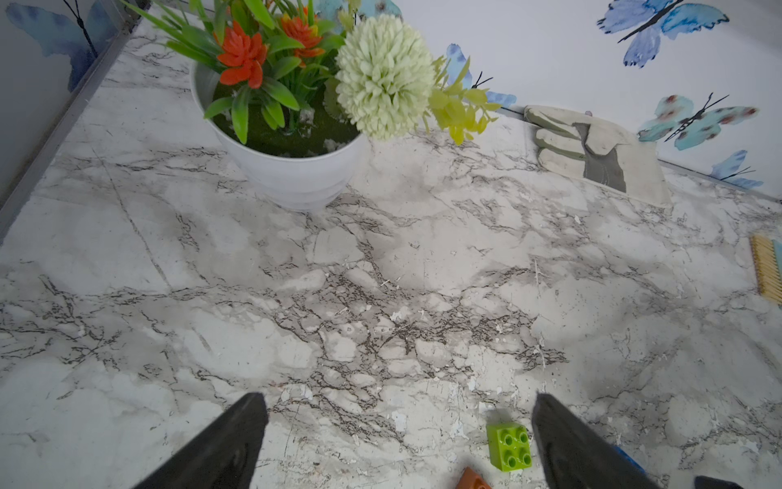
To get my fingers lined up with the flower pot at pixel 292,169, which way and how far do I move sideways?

7.2 cm to the left

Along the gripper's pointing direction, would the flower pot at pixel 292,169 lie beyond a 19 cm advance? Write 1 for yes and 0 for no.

0

